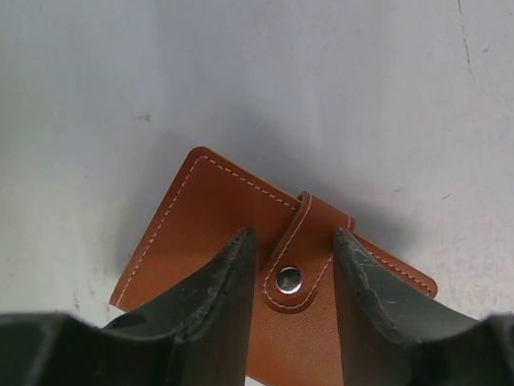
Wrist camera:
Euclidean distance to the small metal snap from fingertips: 2 cm
